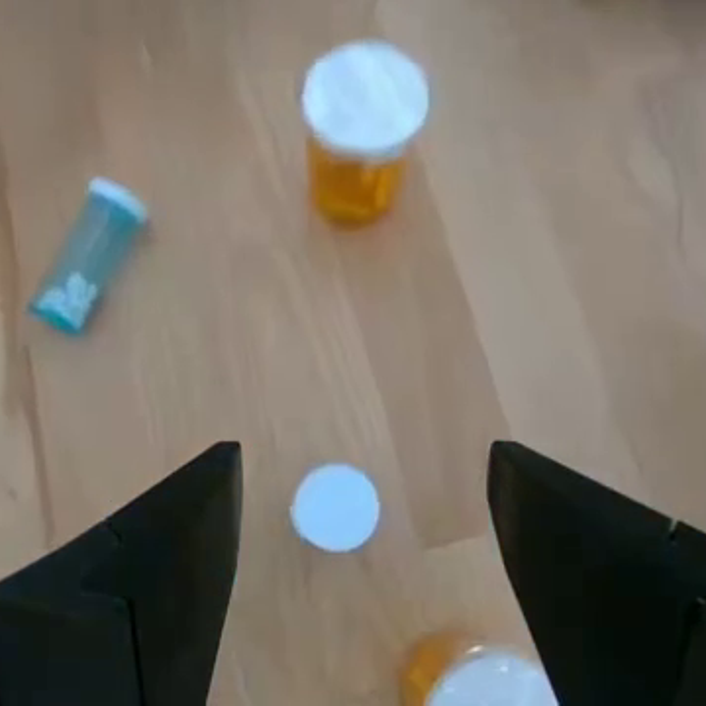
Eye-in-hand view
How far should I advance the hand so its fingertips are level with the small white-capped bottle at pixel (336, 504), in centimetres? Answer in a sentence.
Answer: To be level with the small white-capped bottle at pixel (336, 504), the gripper must still advance 7.1 centimetres.
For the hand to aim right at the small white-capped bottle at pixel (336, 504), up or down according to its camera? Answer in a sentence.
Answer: In the gripper's camera frame, the direction toward the small white-capped bottle at pixel (336, 504) is down.
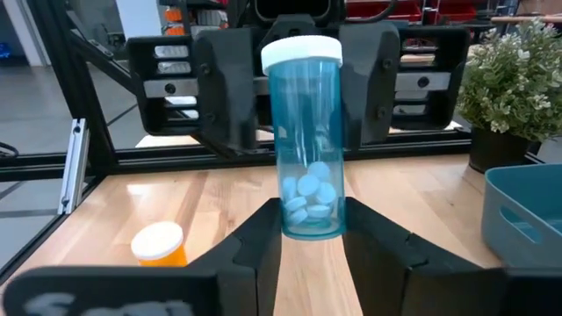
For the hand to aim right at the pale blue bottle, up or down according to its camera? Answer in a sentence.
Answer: In the gripper's camera frame, the direction toward the pale blue bottle is up.
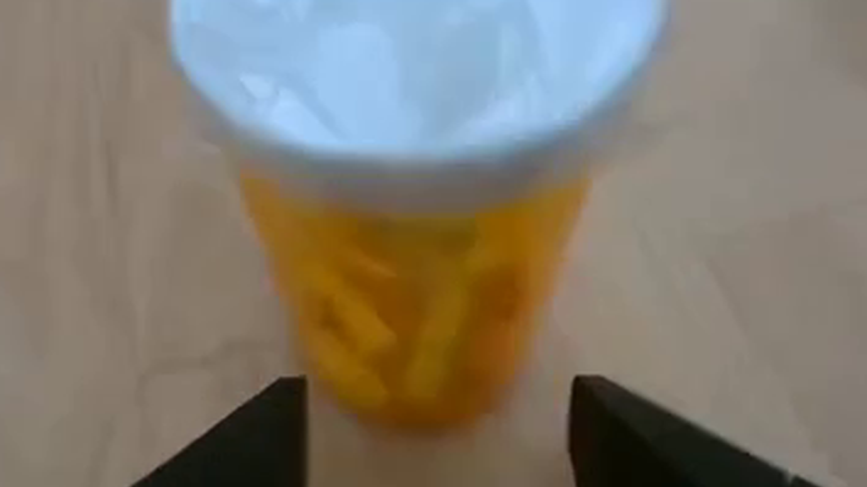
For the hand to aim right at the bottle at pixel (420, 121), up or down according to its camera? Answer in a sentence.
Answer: In the gripper's camera frame, the direction toward the bottle at pixel (420, 121) is up.
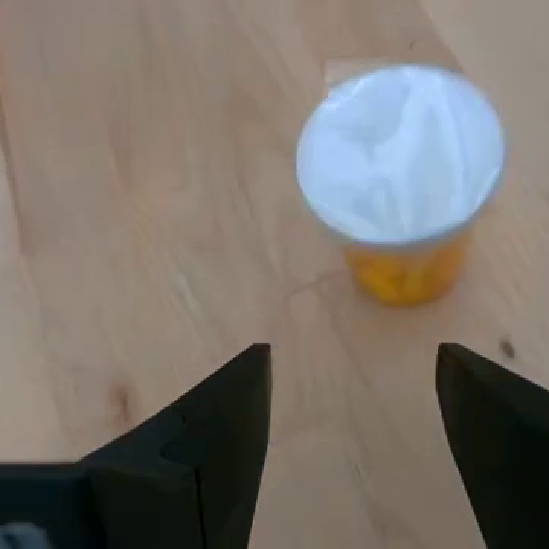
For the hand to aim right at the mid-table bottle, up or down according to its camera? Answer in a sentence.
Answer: In the gripper's camera frame, the direction toward the mid-table bottle is up.
